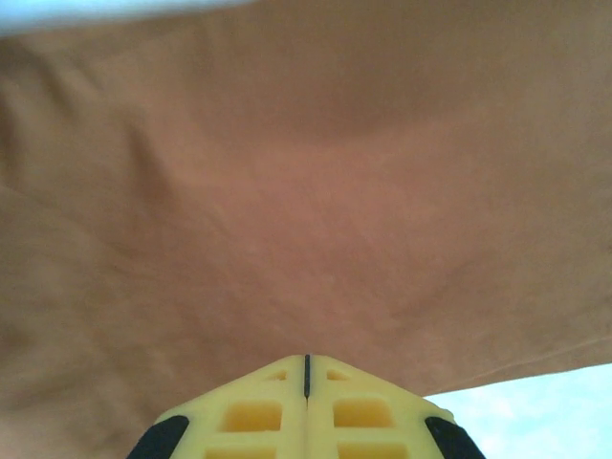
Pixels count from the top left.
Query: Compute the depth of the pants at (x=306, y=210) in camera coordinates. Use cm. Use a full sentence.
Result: The z-distance from the camera to the pants at (x=306, y=210) is 15.8 centimetres.
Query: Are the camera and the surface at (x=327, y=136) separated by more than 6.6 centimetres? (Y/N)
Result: Y
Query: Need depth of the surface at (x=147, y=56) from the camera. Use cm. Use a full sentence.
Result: Along the camera's viewing axis, the surface at (x=147, y=56) is 13.7 centimetres out.
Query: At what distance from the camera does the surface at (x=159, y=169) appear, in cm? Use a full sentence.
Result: The camera is separated from the surface at (x=159, y=169) by 15.0 centimetres.
